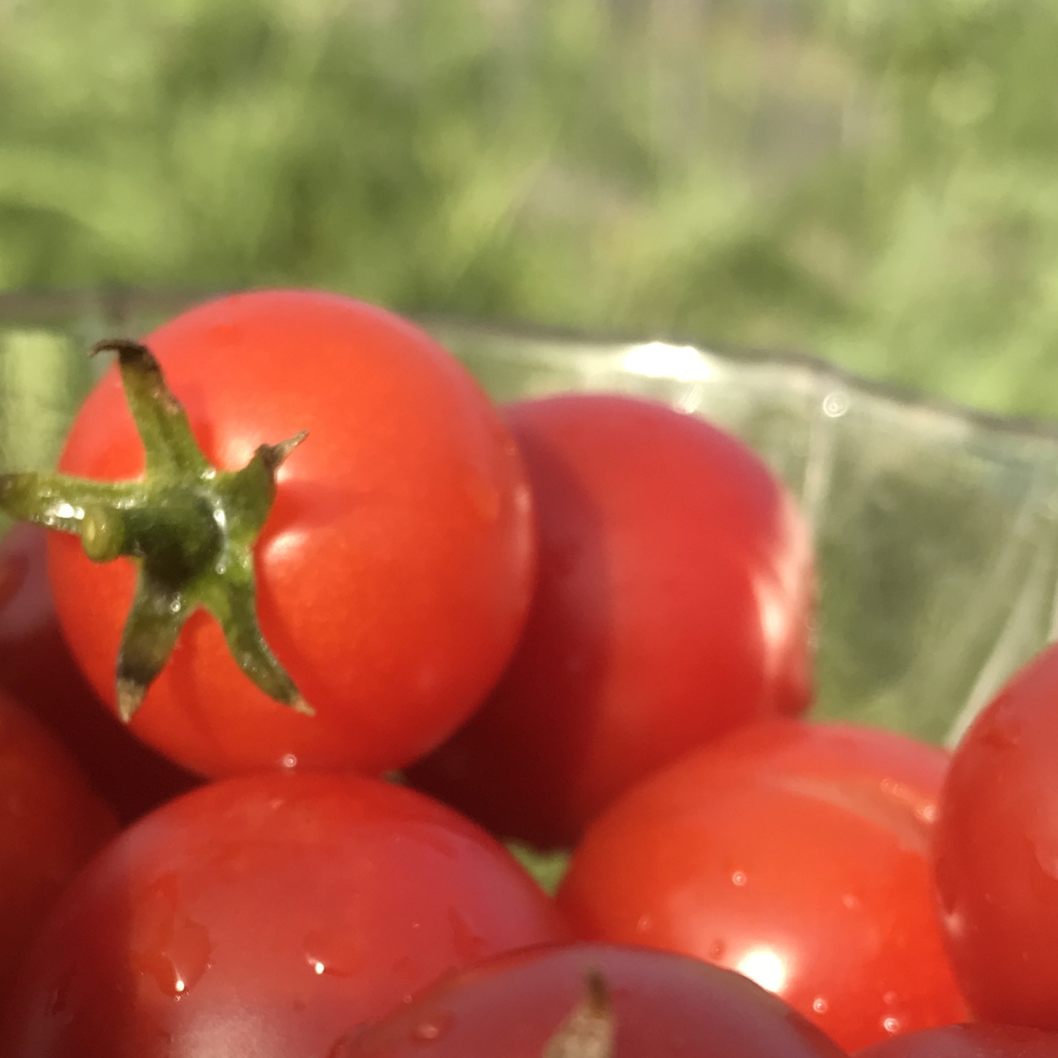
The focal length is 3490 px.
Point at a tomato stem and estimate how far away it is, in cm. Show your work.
Location: (167, 534)
Endpoints: (93, 343), (302, 714)
Apparent span = √((302 − 93)² + (714 − 343)²) = 426 px
Real span ≈ 2.5 cm
Depth = focal length × real span / apparent span = 3490 × 2.5 / 426 = 20.5 cm
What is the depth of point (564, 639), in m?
0.240
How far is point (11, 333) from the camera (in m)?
0.249
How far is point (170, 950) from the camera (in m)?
0.187
